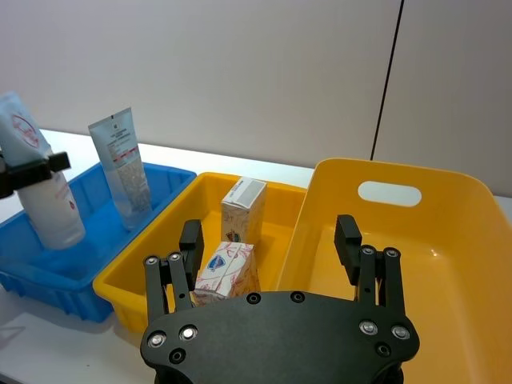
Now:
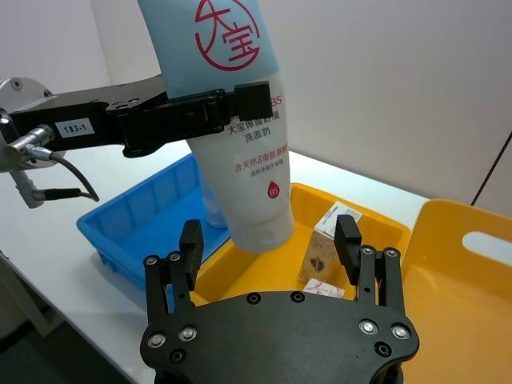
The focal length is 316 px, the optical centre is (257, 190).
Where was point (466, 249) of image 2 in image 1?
[362, 199]
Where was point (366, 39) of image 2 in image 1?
[247, 34]
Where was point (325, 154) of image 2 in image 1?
[235, 148]
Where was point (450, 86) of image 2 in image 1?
[324, 66]
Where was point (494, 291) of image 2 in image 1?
[391, 232]
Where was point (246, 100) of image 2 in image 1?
moved
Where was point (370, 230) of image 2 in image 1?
[280, 200]
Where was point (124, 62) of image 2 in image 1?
[11, 87]
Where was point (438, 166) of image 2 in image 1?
[333, 139]
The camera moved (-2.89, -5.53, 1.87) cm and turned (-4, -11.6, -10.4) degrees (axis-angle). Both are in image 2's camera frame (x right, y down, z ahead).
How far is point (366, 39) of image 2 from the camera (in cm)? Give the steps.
In image 1: (247, 34)
Lens distortion: small
Corrected for the turn = (247, 34) rotated by (4, 11.6, 10.4) degrees = (345, 8)
Parallax in y = 8 − 39 = -31 px
Pixels from centre = 8 − 190 = -182 px
Depth = (focal length × move down − pixels from centre × move ahead) ÷ parallax = (316 × (-5.53) − (-182) × 1.87) ÷ (-31) = (-1747.48 − (-340.34)) ÷ (-31) = -1407.14 ÷ (-31) = 45.4 cm
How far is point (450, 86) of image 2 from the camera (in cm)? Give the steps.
In image 1: (324, 66)
Lens distortion: small
Corrected for the turn = (324, 66) rotated by (4, 11.6, 10.4) degrees = (424, 51)
Parallax in y = 51 − 86 = -35 px
Pixels from centre = 51 − 190 = -139 px
Depth = (focal length × move down − pixels from centre × move ahead) ÷ parallax = (316 × (-5.53) − (-139) × 1.87) ÷ (-35) = (-1747.48 − (-259.93)) ÷ (-35) = -1487.55 ÷ (-35) = 42.5 cm
